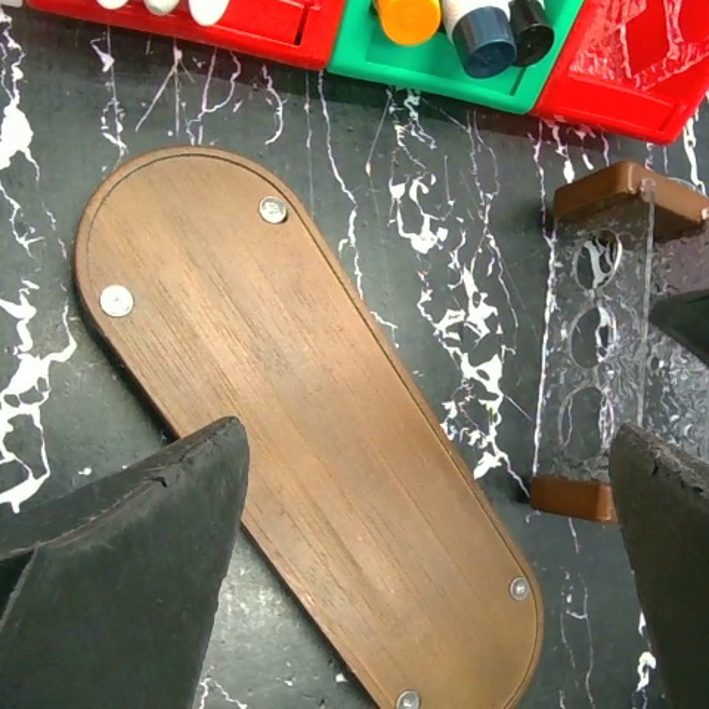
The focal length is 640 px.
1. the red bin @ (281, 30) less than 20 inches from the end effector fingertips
yes
